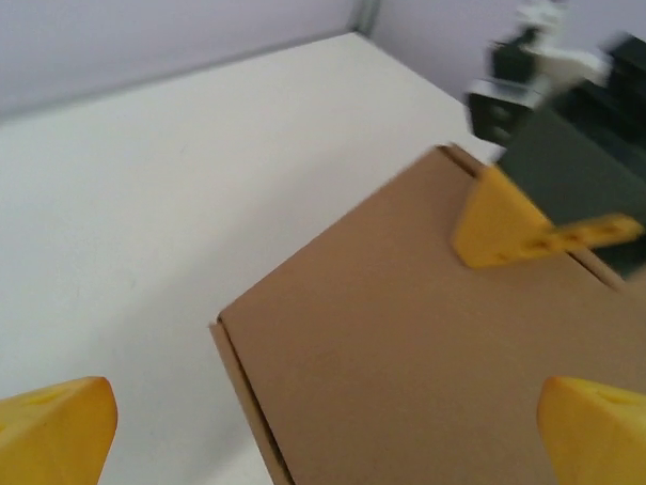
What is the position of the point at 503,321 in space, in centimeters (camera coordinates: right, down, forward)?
(6.7, 2.9, 15.5)

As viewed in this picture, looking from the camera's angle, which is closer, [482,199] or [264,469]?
[482,199]

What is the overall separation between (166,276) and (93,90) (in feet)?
0.890

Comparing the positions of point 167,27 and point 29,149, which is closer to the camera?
point 29,149

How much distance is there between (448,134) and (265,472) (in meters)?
0.474

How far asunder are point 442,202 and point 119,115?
1.303ft

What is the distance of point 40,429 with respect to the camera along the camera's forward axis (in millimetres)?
71

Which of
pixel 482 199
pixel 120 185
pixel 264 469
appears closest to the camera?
pixel 482 199

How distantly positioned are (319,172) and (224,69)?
0.214 m

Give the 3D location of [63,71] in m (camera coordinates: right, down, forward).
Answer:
(-0.276, -0.182, 0.442)

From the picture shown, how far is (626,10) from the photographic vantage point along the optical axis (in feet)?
1.621

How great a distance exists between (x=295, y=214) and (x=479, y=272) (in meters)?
0.268

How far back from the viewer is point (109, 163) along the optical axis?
0.401 metres

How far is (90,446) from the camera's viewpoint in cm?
8.5

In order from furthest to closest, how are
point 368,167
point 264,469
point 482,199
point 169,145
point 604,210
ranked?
point 368,167, point 169,145, point 264,469, point 482,199, point 604,210

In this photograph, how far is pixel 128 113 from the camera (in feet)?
1.485

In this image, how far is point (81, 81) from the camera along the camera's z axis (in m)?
0.461

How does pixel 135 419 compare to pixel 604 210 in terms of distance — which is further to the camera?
pixel 135 419

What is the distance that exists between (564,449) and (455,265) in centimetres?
8.8

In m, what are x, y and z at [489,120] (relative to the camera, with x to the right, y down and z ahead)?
(0.093, -0.068, 0.232)

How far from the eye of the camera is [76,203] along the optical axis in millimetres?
364

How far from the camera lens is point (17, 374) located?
0.888 feet

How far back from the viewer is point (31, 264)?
0.320 metres
